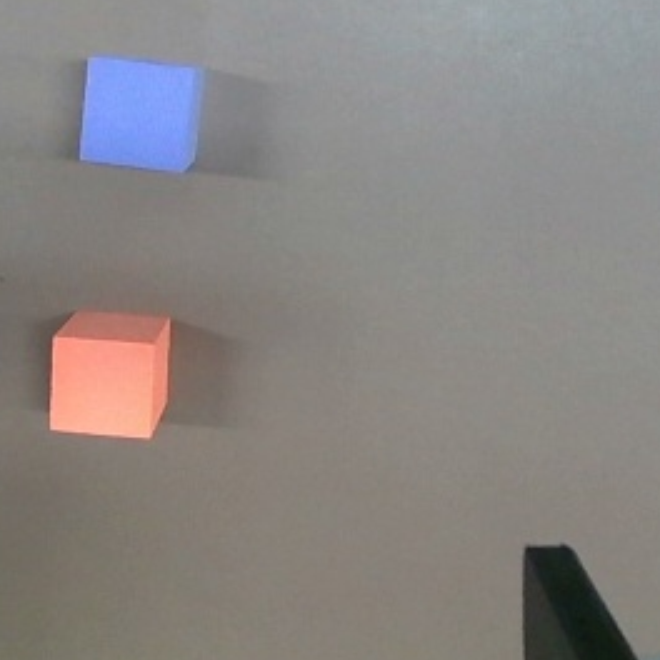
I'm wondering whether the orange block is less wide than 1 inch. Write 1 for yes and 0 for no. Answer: 0
